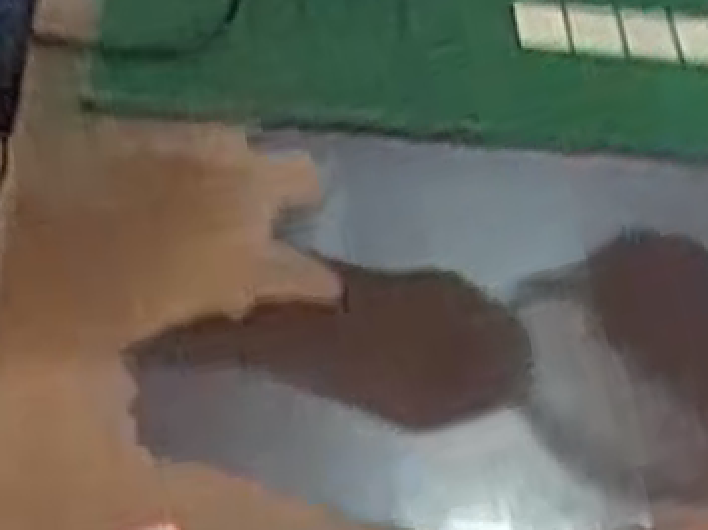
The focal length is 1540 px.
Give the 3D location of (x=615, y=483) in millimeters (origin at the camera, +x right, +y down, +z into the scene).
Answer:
(110, 92, 662)

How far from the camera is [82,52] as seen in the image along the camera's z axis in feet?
2.780

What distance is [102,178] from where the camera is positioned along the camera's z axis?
2.511 ft

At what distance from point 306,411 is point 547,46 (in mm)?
317

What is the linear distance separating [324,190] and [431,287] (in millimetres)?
99

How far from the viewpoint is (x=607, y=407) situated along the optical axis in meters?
0.679

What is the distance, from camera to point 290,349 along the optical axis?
69.3cm

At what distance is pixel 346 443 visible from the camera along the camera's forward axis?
2.184 feet

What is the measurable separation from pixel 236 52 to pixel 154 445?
0.870ft

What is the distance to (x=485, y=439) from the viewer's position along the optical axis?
0.670 meters

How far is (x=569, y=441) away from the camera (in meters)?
0.670

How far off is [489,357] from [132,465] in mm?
166

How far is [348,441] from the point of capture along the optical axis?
0.667m

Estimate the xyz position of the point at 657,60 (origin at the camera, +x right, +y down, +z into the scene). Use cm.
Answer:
(17.4, -11.8, 89.4)

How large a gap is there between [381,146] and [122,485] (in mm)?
254

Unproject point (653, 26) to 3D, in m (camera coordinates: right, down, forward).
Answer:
(0.172, -0.138, 0.897)

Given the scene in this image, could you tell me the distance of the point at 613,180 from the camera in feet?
2.662
